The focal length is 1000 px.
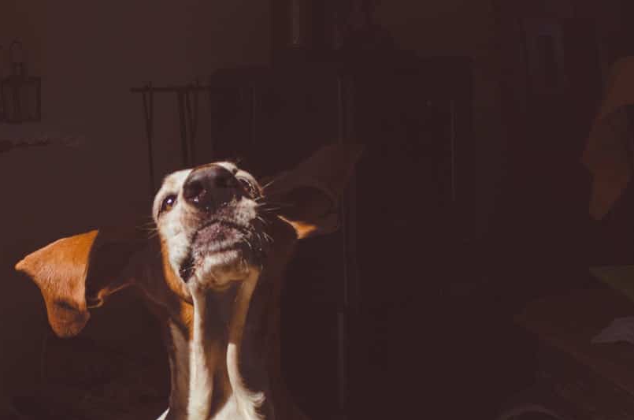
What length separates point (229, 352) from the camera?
1.16m

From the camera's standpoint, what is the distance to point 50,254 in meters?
1.15

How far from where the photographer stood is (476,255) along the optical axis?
3.09 meters

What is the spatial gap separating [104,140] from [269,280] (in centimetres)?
186

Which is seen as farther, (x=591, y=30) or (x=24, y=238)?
(x=591, y=30)

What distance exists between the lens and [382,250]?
2.67m

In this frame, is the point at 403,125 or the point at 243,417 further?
the point at 403,125

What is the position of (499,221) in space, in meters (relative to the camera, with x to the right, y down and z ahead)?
(0.64, 0.04, 3.66)

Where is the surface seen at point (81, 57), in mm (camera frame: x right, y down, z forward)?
(-675, -440, 2846)

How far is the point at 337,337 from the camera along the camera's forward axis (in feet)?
8.73

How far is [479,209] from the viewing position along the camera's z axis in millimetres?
3803

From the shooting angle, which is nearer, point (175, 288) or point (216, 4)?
point (175, 288)

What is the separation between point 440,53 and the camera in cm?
371

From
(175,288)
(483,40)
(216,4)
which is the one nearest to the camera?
(175,288)

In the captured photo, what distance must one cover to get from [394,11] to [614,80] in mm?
904

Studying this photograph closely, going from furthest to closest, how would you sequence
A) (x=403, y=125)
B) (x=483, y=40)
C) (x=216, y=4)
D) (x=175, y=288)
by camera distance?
1. (x=483, y=40)
2. (x=216, y=4)
3. (x=403, y=125)
4. (x=175, y=288)

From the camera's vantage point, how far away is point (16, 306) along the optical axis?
2715 mm

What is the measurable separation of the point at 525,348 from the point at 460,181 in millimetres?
563

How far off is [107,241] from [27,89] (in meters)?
1.30

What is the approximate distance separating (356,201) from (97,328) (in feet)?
2.93

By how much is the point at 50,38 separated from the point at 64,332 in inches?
70.9

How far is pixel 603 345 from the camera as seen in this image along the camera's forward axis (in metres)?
1.52

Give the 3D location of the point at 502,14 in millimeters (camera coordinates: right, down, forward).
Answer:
(573, -606, 3269)
